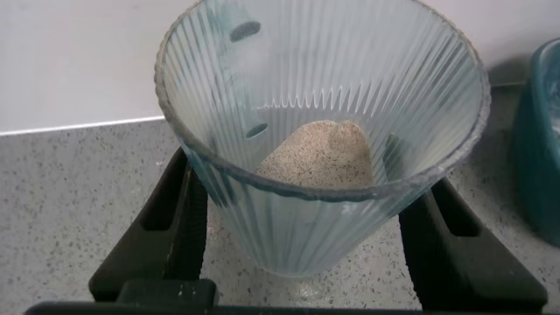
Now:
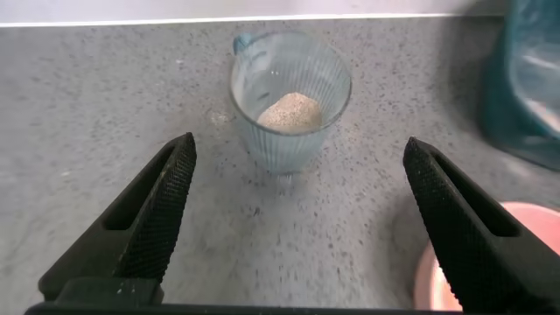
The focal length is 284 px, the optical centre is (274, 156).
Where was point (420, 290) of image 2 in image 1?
out of view
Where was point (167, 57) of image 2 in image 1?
[146, 158]
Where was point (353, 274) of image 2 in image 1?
out of view
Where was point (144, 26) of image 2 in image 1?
[124, 126]
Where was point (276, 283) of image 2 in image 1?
out of view
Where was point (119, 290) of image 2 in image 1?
on the gripper
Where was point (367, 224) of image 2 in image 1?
out of view
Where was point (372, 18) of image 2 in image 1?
hidden
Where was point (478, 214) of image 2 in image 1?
on the gripper
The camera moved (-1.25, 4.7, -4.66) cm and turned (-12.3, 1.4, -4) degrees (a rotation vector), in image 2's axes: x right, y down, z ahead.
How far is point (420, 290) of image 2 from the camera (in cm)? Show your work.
Match in image 1: out of view, so can't triangulate
Depth ≈ 20.5 cm
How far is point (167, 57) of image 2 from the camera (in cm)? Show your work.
Match in image 1: (146, 158)
Lens distortion: small
Corrected for the turn = (146, 158) rotated by (12.3, -1.4, 4) degrees = (136, 86)
Shift in x = 136 - 167 = -31 px
Pixels from centre = 136 - 274 = -138 px
Depth = (focal length · move right - pixels from centre · move ahead) / shift = (284 · (-1.25) - (-138) · (-4.66)) / (-31) = (-355 - 643.08) / (-31) = -998.08 / (-31) = 32.2 cm
